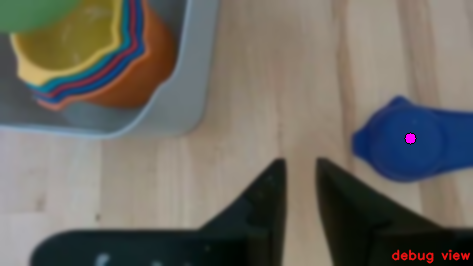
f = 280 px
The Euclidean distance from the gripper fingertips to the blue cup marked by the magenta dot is 93 mm.
